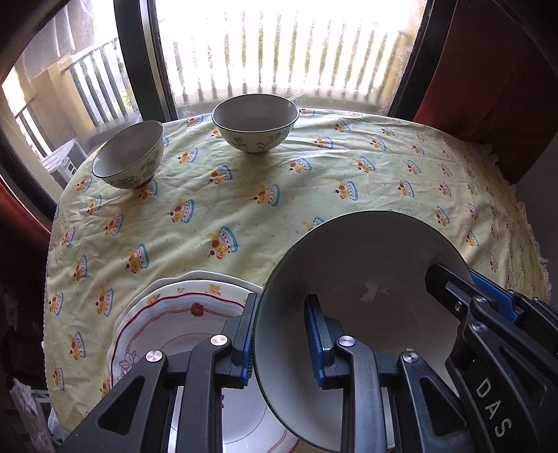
**Depth estimate for the yellow tablecloth at x=349, y=174, please. Answer in cm.**
32.0

**Depth estimate for pixel x=206, y=194, please. Answer in cm.**
28.4

**Depth estimate for the big white bowl at x=367, y=279, please. Answer in cm.**
11.0

**Depth estimate for pixel x=210, y=158, please. Answer in cm.**
32.2

